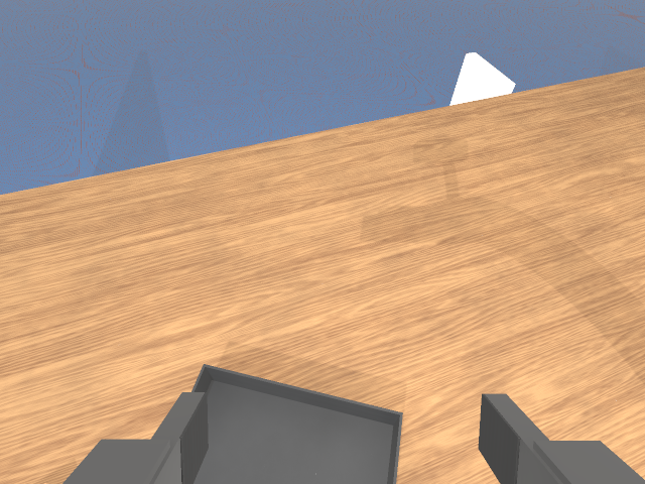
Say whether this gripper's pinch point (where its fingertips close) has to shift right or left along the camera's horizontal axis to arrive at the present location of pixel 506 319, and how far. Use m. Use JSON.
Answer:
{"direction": "right", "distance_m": 0.206}

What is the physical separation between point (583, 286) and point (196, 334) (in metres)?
0.467

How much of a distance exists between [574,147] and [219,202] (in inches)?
23.35

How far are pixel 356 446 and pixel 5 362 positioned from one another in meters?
0.365

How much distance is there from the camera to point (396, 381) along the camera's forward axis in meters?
0.408

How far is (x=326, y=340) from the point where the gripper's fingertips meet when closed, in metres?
0.307

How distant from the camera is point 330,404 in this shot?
0.374 m

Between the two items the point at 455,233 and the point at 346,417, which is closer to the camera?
the point at 346,417

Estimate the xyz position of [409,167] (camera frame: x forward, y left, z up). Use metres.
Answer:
(0.622, -0.137, 0.116)

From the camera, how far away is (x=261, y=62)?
2.473 meters

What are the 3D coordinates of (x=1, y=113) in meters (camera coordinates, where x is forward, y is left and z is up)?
(2.042, 1.657, 0.663)

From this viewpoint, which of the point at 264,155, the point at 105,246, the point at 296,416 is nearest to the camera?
the point at 296,416

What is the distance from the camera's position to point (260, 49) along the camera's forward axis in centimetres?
257.3

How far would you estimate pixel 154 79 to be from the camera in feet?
7.557

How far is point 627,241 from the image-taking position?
540 mm

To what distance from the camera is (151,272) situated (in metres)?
0.482

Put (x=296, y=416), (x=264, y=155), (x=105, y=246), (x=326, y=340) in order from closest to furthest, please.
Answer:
(x=296, y=416), (x=326, y=340), (x=105, y=246), (x=264, y=155)

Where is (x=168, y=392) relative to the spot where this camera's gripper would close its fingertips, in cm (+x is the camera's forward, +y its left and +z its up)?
(26.2, 16.0, -9.0)

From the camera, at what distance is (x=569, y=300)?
477 mm

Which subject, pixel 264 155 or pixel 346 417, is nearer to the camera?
pixel 346 417

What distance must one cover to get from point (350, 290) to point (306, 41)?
8.561 feet

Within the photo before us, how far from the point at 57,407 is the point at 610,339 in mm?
585

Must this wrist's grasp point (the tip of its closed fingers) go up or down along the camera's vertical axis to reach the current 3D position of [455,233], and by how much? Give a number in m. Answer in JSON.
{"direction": "up", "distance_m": 0.071}

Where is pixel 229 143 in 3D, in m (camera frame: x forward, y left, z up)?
(1.949, 0.459, 0.484)

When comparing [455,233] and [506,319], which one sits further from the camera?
[455,233]

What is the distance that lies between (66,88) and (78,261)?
2.243m

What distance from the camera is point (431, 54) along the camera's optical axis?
8.561 ft
